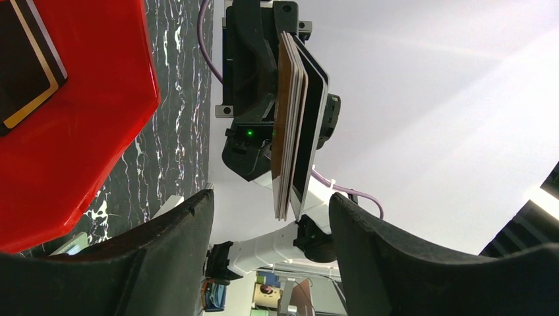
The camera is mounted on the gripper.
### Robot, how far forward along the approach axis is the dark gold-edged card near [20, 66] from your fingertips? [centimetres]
Around 9.1 centimetres forward.

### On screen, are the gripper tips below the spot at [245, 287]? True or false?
False.

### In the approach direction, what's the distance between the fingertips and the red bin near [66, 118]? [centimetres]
About 7.8 centimetres.

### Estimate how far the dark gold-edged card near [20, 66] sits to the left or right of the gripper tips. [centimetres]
My estimate is 17.1 centimetres left.

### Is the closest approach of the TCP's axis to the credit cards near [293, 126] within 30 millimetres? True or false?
false

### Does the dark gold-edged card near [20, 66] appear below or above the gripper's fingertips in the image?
In the image, the dark gold-edged card near [20, 66] is above the gripper's fingertips.

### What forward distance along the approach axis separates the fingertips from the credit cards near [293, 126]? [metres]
Roughly 0.006 metres.

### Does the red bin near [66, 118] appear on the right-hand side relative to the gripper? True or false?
false

